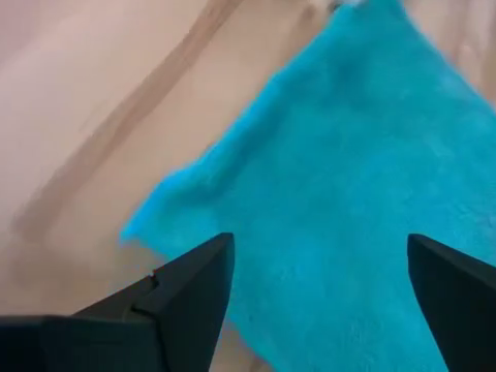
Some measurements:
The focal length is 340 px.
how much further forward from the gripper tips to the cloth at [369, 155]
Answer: The cloth at [369, 155] is 12.4 centimetres ahead.
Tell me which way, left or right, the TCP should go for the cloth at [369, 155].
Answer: Right.
